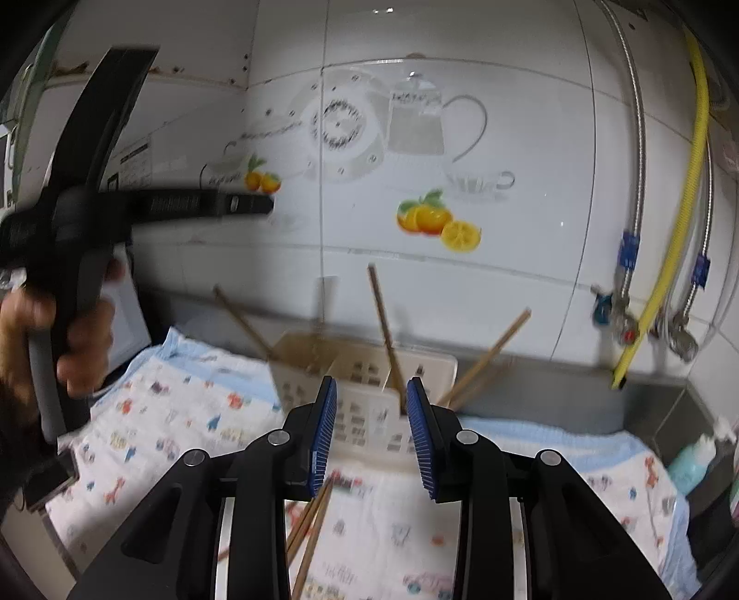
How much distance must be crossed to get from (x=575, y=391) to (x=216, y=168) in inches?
24.72

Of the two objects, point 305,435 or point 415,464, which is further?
point 415,464

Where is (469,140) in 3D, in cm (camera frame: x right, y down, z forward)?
(10.9, -18.9, 25.3)

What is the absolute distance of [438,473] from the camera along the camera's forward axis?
67 millimetres

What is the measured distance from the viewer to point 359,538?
22.8 centimetres

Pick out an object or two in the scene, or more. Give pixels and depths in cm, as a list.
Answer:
- basket [365, 393]: 25.0 cm
- loose chopsticks [310, 531]: 23.2 cm

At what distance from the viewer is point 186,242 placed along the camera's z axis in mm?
443

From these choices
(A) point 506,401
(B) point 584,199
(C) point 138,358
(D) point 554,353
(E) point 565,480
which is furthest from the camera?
(C) point 138,358

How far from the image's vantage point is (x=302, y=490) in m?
0.063

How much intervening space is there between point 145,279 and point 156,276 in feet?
0.227

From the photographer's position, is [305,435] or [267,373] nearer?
[305,435]

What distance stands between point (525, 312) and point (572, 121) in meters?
0.241

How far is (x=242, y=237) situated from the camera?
39.8 cm

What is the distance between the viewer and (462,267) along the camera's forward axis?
0.320 metres

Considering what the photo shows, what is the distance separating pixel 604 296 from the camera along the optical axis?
0.263 meters

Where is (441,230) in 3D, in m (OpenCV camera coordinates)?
(0.084, -0.096, 0.309)

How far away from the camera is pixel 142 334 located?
48.0 cm

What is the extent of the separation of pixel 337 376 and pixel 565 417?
0.341m
